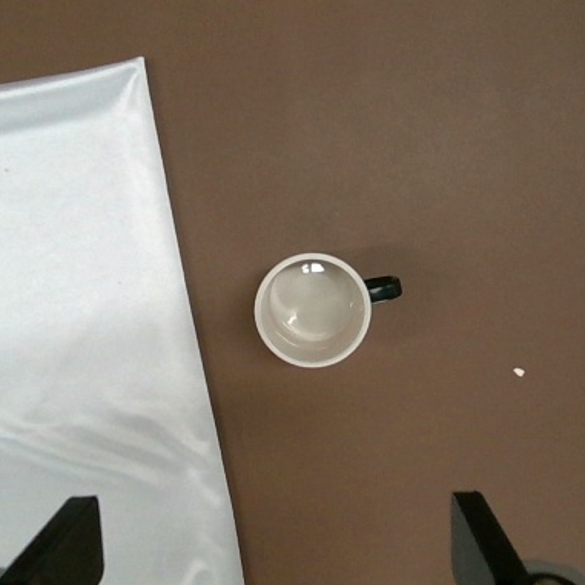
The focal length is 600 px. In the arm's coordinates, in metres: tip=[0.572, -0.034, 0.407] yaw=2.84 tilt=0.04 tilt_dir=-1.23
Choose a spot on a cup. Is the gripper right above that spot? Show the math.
Cup: at (315, 303)
Going straight down, the gripper lands at: (311, 313)
Offset right in the picture ≈ 0.004 m
Offset up in the picture ≈ 0.010 m
Picture right, in the arm's axes = (cos(yaw), sin(yaw)) = (cos(2.84), sin(2.84)) = (-0.955, 0.297)
Picture up, in the arm's axes = (-sin(yaw), cos(yaw)) = (-0.297, -0.955)
Move = offset right * picture right + offset up * picture up = 0.004 * (-0.955, 0.297) + 0.010 * (-0.297, -0.955) = (-0.007, -0.008) m
Target = tip + move = (0.572, -0.034) + (-0.007, -0.008) = (0.565, -0.042) m
Distance to move = sqrt((-0.007)^2 + (-0.008)^2) = 0.011 m
Lined up (within 0.02 m)? 0.011 < 0.02, so yes
